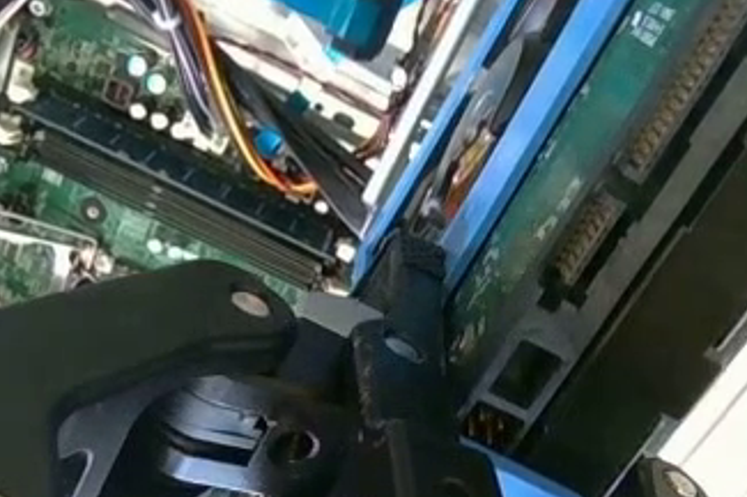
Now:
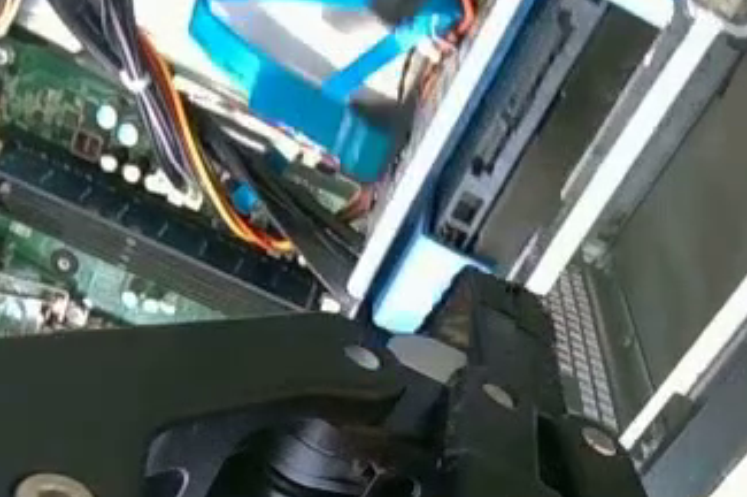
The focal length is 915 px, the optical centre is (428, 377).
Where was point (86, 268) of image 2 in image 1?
[113, 216]
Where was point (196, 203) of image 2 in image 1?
[220, 148]
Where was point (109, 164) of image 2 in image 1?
[138, 112]
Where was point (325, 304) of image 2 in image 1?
[340, 249]
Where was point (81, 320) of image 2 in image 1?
[107, 268]
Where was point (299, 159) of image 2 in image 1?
[321, 106]
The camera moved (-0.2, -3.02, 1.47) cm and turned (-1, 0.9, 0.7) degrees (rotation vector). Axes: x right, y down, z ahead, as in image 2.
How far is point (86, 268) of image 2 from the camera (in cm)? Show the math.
In image 1: (113, 216)
Lens distortion: small
Corrected for the turn = (113, 216) rotated by (1, -0.9, -0.7) degrees = (94, 203)
Disparity in y = 203 − 268 = -65 px
Pixels from centre = 203 − 377 = -174 px
Depth = (focal length × move down − pixels from centre × move ahead) / disparity = (915 × (-3.02) − (-174) × 1.47) / (-65) = (-2763.3 − (-255.78)) / (-65) = -2507.52 / (-65) = 38.6 cm
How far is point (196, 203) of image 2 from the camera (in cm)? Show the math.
In image 1: (220, 148)
Lens distortion: small
Corrected for the turn = (220, 148) rotated by (1, -0.9, -0.7) degrees = (201, 133)
Disparity in y = 133 − 203 = -70 px
Pixels from centre = 133 − 377 = -244 px
Depth = (focal length × move down − pixels from centre × move ahead) / disparity = (915 × (-3.02) − (-244) × 1.47) / (-70) = (-2763.3 − (-358.68)) / (-70) = -2404.62 / (-70) = 34.4 cm
